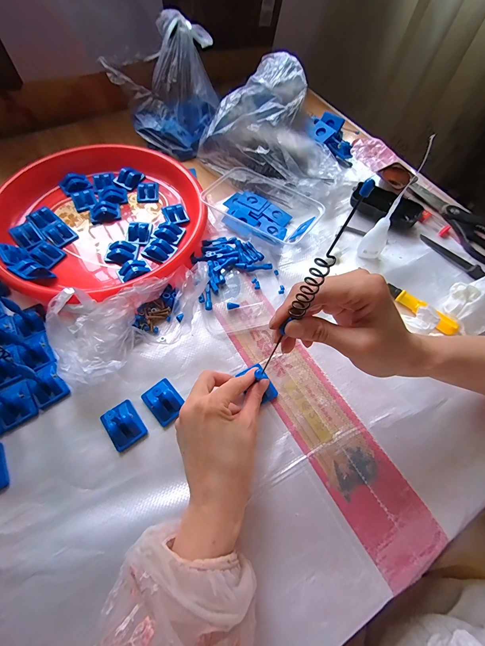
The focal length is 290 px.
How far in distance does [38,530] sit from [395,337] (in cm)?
35.4

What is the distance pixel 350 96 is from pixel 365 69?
0.077m

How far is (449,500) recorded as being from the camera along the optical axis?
0.962ft

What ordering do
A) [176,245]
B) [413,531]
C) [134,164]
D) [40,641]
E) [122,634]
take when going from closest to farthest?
[122,634] → [40,641] → [413,531] → [176,245] → [134,164]

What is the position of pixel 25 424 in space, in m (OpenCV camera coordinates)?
(-0.231, 0.108, 0.311)

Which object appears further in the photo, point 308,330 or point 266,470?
point 266,470

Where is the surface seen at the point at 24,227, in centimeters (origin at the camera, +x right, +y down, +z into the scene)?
(-31.1, -13.6, 41.7)

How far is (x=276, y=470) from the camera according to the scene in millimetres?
298

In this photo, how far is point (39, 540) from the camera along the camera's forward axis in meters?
0.262

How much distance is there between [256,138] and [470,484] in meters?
0.526

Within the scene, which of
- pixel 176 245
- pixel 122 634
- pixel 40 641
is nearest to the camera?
pixel 122 634

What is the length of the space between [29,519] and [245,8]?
0.883 meters

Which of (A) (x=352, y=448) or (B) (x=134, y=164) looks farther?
(B) (x=134, y=164)

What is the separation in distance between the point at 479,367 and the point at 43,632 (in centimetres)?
42.2

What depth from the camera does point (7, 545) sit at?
0.259 m

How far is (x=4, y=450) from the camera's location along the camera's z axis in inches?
11.66

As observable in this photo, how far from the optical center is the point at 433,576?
14.15 inches

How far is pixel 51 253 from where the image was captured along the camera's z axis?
40.7 cm

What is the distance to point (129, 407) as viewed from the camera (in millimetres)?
319

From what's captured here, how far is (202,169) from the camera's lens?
1.739 ft

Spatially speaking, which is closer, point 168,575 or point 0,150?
point 168,575

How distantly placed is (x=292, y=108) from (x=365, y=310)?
36.2 cm

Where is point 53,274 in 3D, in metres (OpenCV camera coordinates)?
(-0.255, -0.066, 0.395)
